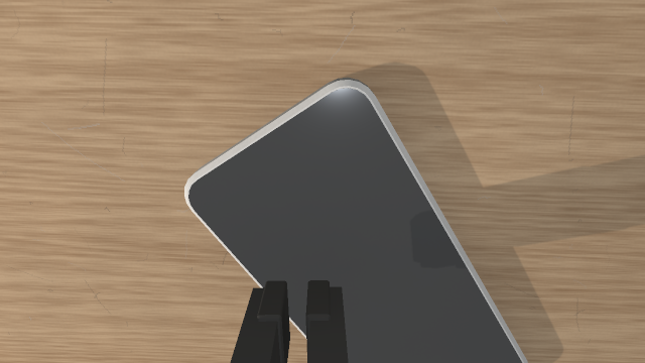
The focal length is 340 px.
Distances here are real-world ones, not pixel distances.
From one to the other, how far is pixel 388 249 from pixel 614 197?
0.252ft

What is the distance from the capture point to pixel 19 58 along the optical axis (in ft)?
0.324

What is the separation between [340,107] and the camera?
9.4cm

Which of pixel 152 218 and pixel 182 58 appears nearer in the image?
pixel 182 58

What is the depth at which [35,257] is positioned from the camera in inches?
5.03

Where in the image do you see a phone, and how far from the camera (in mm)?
(351, 231), 110 mm

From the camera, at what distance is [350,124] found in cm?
9.6

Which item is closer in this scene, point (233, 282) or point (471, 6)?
point (471, 6)

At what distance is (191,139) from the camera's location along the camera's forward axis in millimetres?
107

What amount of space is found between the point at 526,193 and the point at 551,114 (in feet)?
0.086

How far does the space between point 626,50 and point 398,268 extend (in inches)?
3.59

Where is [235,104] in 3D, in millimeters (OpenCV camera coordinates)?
(-27, -24, 102)

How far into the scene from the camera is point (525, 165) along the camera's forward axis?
0.354 feet

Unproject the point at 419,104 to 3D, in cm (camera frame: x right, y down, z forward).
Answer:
(2.9, -2.3, 10.1)

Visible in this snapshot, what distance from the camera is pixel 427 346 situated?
13.0 cm

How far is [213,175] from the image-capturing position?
103mm

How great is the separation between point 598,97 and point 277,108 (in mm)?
95

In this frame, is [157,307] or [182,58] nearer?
[182,58]
